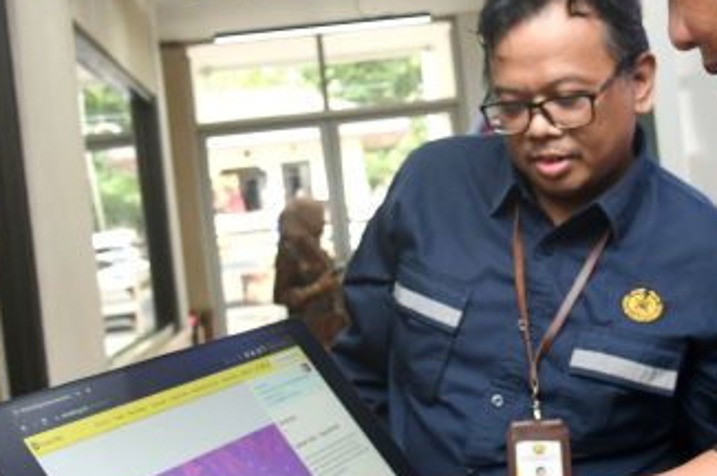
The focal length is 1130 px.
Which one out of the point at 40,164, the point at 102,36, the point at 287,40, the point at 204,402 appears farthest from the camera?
the point at 287,40

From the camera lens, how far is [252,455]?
3.39 feet

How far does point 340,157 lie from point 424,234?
9.29 metres

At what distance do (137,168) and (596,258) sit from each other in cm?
723

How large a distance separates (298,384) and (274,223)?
31.7 ft

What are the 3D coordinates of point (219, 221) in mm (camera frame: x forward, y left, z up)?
(10714, 1328, 160)

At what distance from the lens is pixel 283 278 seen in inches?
245

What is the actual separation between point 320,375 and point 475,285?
325 millimetres

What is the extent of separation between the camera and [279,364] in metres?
1.14

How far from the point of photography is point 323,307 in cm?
601

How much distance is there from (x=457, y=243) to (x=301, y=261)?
4.75 m

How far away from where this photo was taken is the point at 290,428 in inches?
43.4

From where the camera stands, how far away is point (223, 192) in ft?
35.2

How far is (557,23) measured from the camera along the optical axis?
55.7 inches

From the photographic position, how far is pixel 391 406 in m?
1.54

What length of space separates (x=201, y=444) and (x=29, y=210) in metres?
2.95

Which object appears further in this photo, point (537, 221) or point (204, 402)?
point (537, 221)

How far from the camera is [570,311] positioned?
139 cm

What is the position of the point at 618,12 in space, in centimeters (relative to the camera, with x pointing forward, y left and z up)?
(144, -33, 29)

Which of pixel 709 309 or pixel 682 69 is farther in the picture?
pixel 682 69

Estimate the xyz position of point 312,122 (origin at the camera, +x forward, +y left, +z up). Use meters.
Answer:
(10.75, 0.45, 1.11)

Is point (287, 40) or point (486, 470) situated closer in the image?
point (486, 470)

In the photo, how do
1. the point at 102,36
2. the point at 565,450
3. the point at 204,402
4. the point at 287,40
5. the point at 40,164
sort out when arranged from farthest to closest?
the point at 287,40 → the point at 102,36 → the point at 40,164 → the point at 565,450 → the point at 204,402
